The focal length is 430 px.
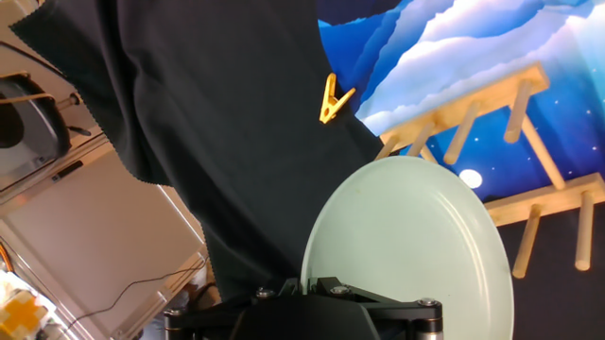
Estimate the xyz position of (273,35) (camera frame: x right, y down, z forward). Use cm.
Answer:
(-3.5, -15.1, 45.7)

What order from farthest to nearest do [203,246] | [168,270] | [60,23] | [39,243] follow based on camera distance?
1. [203,246]
2. [168,270]
3. [39,243]
4. [60,23]

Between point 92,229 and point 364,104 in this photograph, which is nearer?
point 364,104

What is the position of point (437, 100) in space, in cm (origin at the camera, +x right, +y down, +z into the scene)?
(12.4, -7.2, 40.4)

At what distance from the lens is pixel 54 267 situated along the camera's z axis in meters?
1.730

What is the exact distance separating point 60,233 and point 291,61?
5.568 ft

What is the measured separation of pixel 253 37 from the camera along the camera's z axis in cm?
47.0

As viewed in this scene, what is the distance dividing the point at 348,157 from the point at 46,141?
57.99 inches

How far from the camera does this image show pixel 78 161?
189.9cm

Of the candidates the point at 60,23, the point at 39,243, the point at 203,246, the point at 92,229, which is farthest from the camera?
the point at 203,246

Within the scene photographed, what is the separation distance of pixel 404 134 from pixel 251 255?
0.350 meters

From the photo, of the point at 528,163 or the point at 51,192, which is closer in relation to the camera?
the point at 528,163

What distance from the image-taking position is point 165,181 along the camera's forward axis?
0.706 m

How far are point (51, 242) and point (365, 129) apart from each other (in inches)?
67.89

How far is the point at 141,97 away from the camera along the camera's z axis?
0.605 meters

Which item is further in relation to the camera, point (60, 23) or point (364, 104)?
point (60, 23)

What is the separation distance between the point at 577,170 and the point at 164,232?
2.015 meters

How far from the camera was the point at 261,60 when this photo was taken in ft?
1.588

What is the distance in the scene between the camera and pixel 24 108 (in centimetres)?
144.9

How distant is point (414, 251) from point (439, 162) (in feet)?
0.718

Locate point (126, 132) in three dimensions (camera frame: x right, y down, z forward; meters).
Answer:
(-0.274, -0.066, 0.652)

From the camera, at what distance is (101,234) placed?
1899 mm

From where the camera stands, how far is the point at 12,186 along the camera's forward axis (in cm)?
169.0
